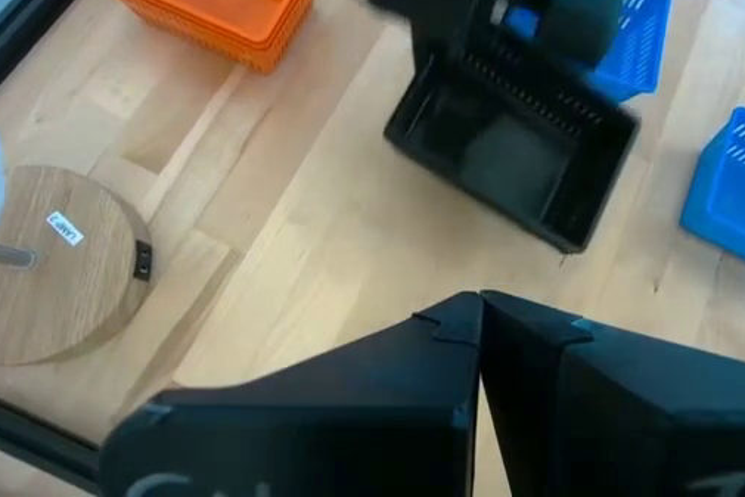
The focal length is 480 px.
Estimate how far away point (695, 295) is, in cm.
44.8
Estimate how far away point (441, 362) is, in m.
0.054
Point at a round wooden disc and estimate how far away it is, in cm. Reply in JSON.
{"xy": [52, 267], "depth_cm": 32.4}
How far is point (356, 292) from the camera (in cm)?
39.3
